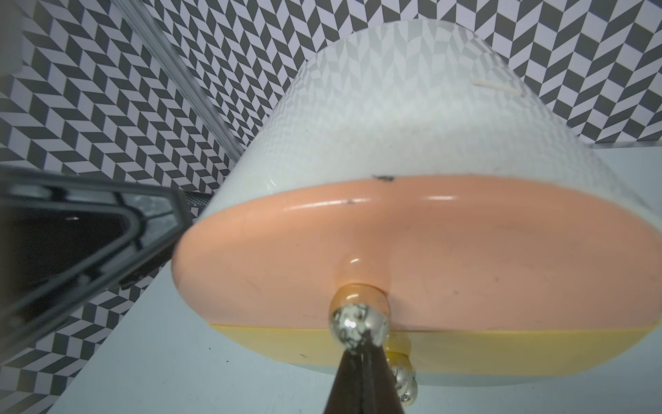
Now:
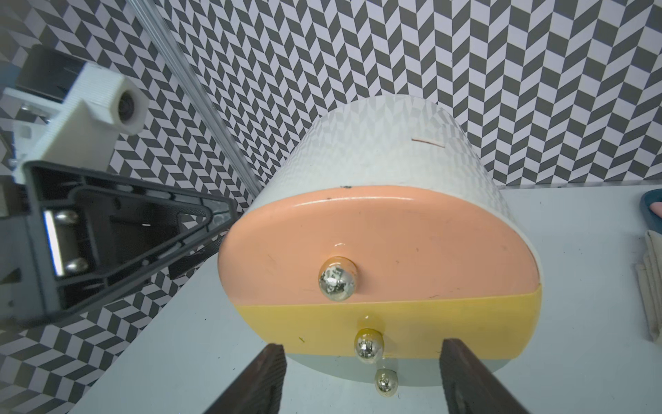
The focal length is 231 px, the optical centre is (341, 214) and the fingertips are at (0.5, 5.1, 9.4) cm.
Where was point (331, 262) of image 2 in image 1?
[348, 292]
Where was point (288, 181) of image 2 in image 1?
[273, 160]
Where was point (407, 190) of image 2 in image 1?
[510, 186]
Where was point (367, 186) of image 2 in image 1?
[427, 177]
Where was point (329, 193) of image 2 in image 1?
[351, 190]
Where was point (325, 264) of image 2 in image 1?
[338, 294]
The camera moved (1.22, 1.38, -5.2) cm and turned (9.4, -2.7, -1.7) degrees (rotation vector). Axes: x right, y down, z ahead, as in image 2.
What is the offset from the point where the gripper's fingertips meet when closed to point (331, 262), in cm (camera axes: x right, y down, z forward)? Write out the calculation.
In image 1: (348, 292)
Lens distortion: small
Without the rotation = (348, 292) rotated by (-9.4, 2.7, 1.7) degrees = (357, 338)
Disparity in y = 338 − 262 = 76 px
Pixels from centre = 338 − 214 = 124 px
Depth = (focal length × move down − pixels from centre × move ahead) / disparity = (231 × 1.38 − 124 × (-5.2)) / 76 = (318.78 − (-644.8)) / 76 = 963.58 / 76 = 12.7 cm
Right of the camera = (x − centre x) × depth / focal length = (331 − 341) × 12.7 / 231 = -0.5 cm
Down from the camera = (y − centre y) × depth / focal length = (262 − 214) × 12.7 / 231 = 2.6 cm
Offset = (right, down, depth) − fingertips = (-0.5, 2.6, 12.7) − (0.5, 5.1, 9.4) = (-1.0, -2.5, 3.3) cm
Between the fingers? no
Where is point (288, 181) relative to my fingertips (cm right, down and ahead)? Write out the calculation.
In image 1: (273, 160)
Lens distortion: small
Without the rotation = (273, 160) rotated by (-9.4, 2.7, 1.7) degrees = (287, 197)
Disparity in y = 197 − 181 = 16 px
Pixels from centre = 197 − 214 = -17 px
Depth = (focal length × move down − pixels from centre × move ahead) / disparity = (231 × 1.38 − (-17) × (-5.2)) / 16 = (318.78 − 88.4) / 16 = 230.38 / 16 = 14.4 cm
Right of the camera ≈ -3.3 cm
Down from the camera ≈ -1.9 cm
Offset = (right, down, depth) − fingertips = (-3.3, -1.9, 14.4) − (0.5, 5.1, 9.4) = (-3.8, -7.0, 5.0) cm
Between the fingers? no
